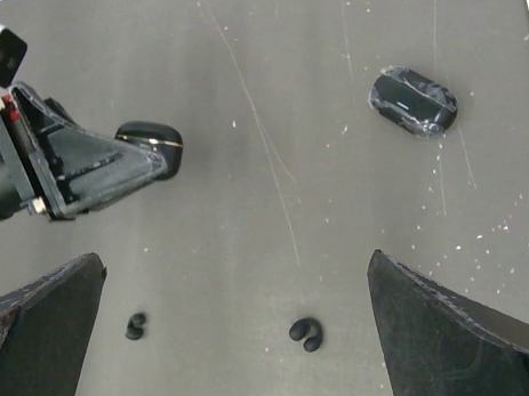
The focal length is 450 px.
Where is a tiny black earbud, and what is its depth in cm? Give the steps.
Location: (306, 326)
Endpoints: (295, 321), (320, 343)
Apparent size = sqrt((320 - 295)^2 + (343 - 321)^2) = 33 px
Real size: about 2.6 cm
Depth = focal length * real size / apparent size = 450 * 2.6 / 33 = 35.5 cm
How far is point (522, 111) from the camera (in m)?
0.31
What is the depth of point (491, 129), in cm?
32.0
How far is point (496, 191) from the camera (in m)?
0.31
